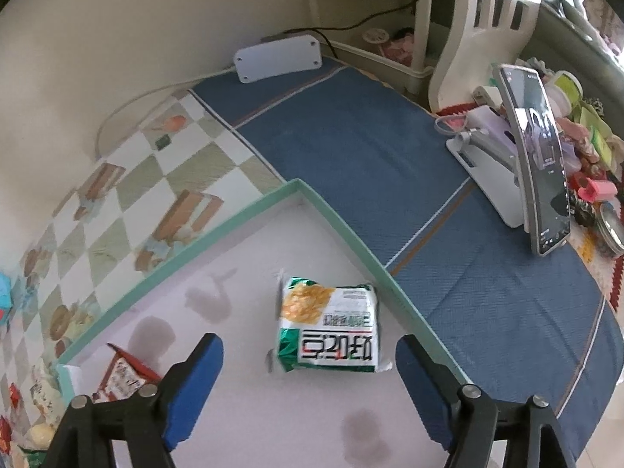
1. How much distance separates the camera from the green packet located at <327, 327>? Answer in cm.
15.0
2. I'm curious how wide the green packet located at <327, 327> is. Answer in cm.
5.9
